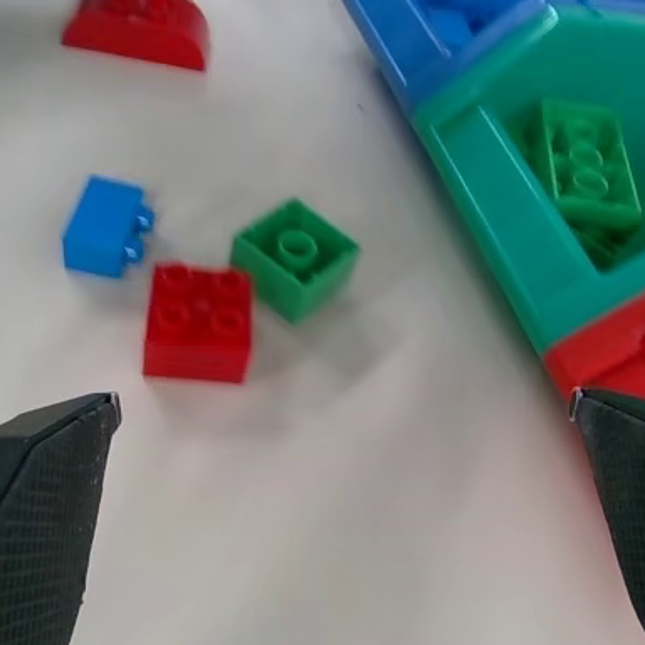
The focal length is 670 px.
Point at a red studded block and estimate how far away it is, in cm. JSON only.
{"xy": [199, 333], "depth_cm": 19.4}
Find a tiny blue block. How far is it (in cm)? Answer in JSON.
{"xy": [113, 220], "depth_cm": 21.4}
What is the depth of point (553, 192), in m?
0.233
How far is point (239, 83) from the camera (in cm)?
30.2
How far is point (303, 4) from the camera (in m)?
0.358
